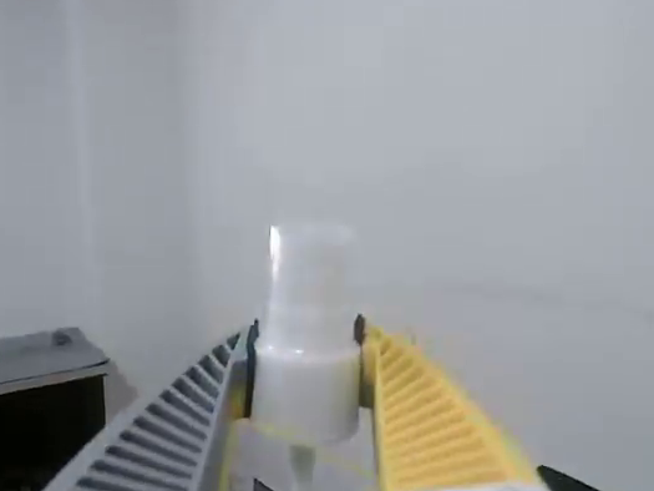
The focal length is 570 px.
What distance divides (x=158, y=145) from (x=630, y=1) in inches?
40.73

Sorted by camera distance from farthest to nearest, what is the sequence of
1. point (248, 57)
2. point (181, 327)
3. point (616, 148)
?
1. point (181, 327)
2. point (248, 57)
3. point (616, 148)

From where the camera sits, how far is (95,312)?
1.321 metres

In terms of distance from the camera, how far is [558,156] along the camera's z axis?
0.563 metres

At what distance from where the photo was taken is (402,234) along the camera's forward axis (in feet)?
2.436

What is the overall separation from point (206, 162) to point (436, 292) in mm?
644

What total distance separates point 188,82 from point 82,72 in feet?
0.835

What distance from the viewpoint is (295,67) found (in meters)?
0.895

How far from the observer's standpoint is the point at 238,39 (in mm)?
1027

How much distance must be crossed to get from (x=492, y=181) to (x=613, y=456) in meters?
0.299

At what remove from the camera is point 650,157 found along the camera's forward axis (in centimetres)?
49.6

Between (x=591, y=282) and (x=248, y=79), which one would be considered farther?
(x=248, y=79)

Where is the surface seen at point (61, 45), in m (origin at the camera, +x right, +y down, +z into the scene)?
(-0.584, -0.440, 1.244)

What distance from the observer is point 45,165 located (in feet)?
4.161

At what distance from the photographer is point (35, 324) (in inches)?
51.06

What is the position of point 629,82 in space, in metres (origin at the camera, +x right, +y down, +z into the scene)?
(0.269, -0.145, 0.504)

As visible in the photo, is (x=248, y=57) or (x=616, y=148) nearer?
(x=616, y=148)

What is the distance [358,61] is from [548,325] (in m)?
0.429

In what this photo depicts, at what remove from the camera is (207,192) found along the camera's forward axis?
117.6cm

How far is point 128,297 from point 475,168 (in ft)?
3.115

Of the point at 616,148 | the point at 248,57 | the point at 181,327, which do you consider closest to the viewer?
the point at 616,148

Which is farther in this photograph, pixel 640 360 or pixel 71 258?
pixel 71 258

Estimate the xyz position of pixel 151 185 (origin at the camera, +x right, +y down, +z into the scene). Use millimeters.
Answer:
(-405, -139, 1304)
